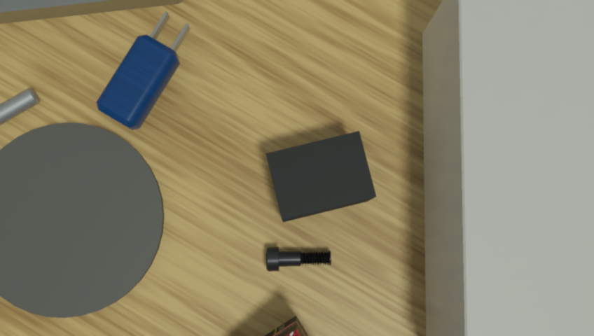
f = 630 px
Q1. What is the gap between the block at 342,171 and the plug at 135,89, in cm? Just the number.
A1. 6.7

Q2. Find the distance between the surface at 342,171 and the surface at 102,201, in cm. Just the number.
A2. 12.6

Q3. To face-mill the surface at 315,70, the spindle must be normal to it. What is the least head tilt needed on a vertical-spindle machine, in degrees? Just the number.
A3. 0

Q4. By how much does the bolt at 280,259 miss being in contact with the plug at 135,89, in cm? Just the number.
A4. 9.0

